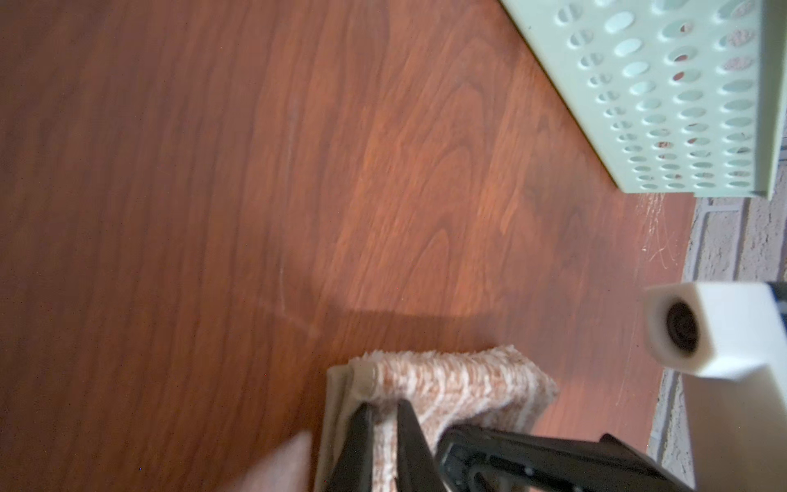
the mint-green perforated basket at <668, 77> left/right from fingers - right: 13.2 cm
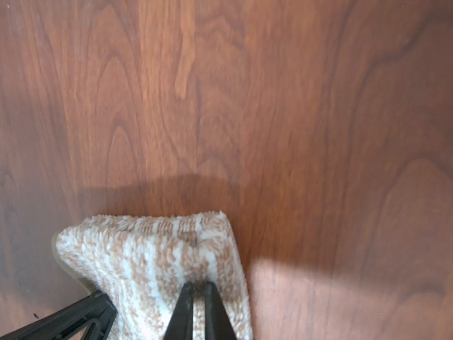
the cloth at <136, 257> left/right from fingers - left: 3.7 cm
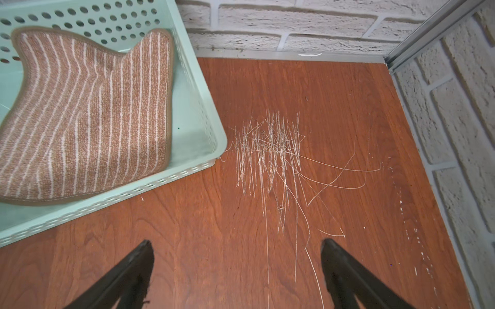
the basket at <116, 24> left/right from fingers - left: 18.6 cm
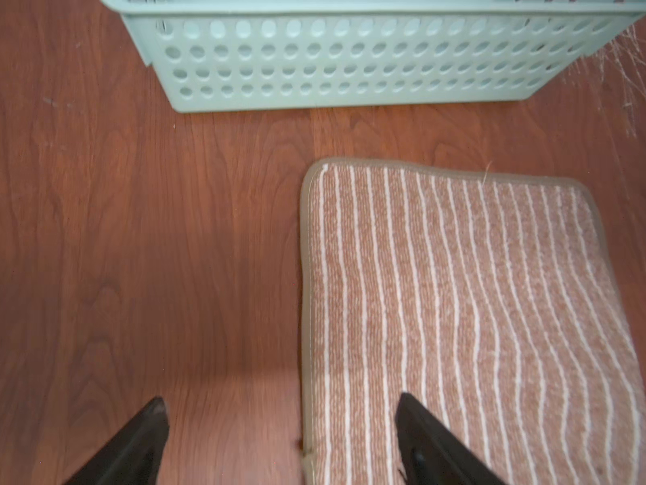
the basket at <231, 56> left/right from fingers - left: 3.5 cm
